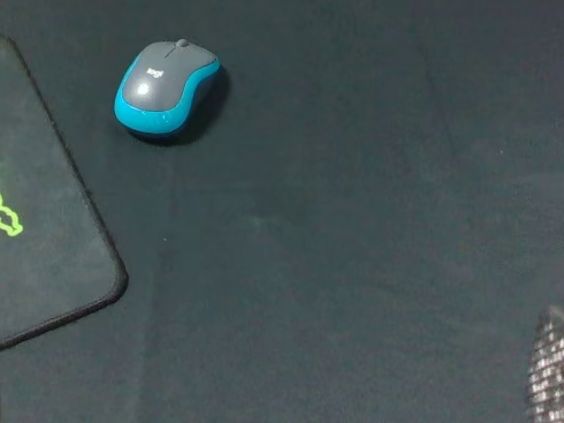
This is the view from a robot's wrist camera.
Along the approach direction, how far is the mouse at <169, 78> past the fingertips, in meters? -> 0.381
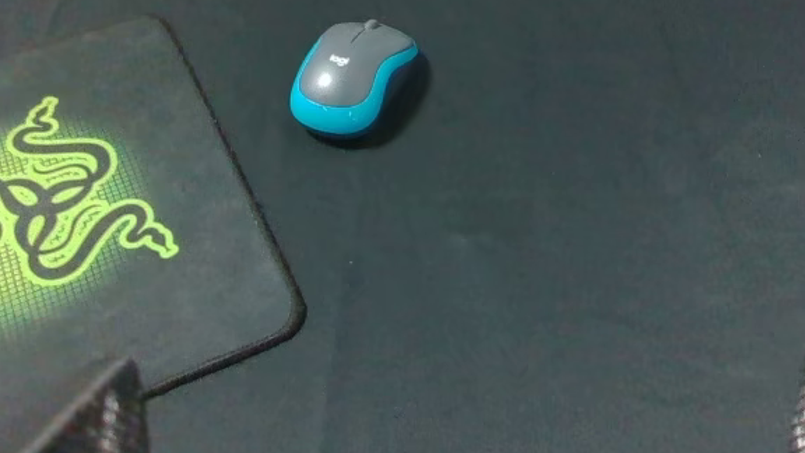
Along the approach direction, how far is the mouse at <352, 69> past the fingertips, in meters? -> 0.380
